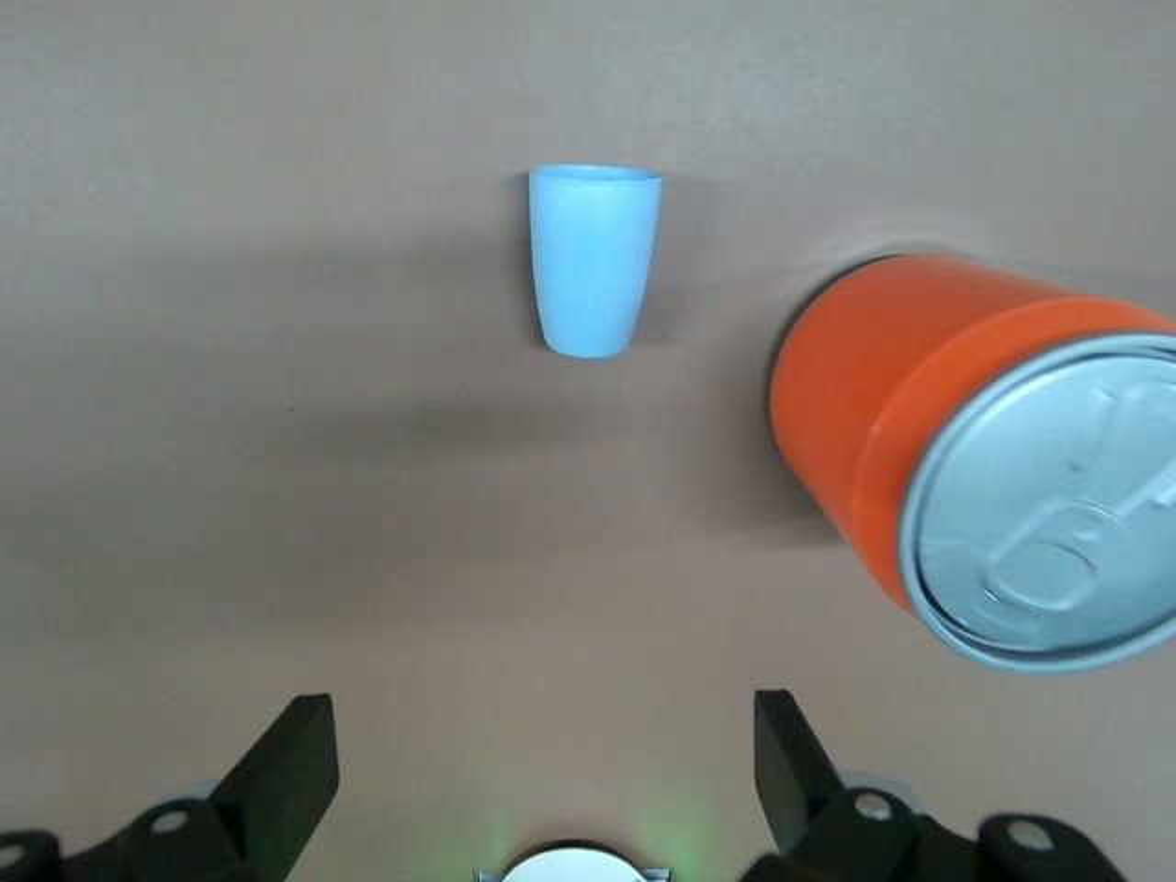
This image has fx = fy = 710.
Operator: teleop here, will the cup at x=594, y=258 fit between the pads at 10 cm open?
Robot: Yes.
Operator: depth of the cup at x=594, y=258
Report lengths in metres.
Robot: Approximately 0.399 m.
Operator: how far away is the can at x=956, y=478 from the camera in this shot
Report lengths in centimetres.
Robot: Estimated at 30.3 cm.
